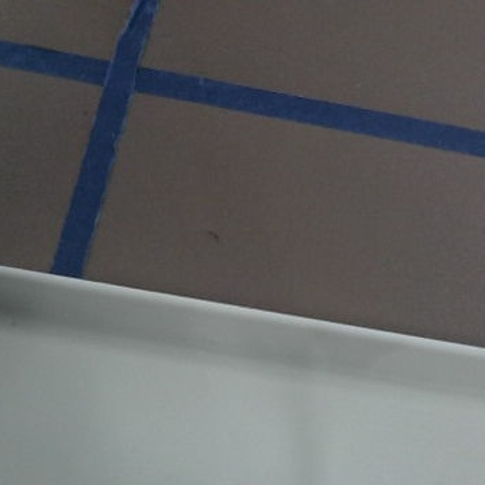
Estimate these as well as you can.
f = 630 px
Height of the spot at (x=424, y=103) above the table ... 0.0 cm
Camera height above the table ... 17.8 cm
